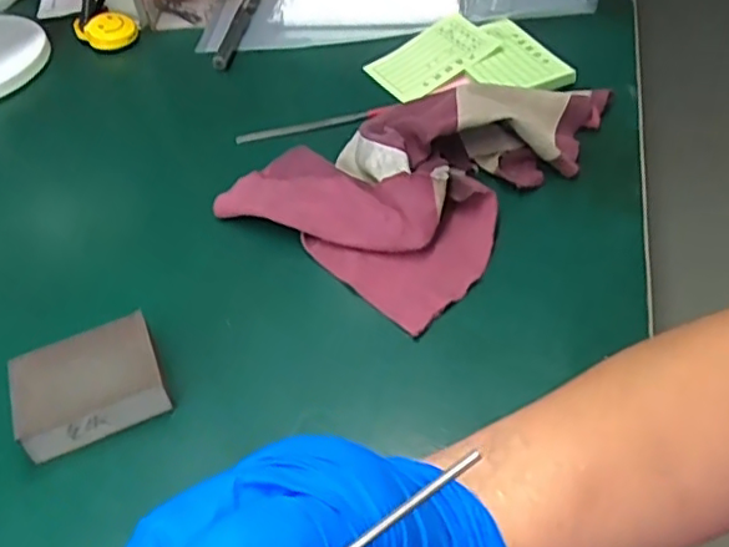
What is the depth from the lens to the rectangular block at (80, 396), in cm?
35.7
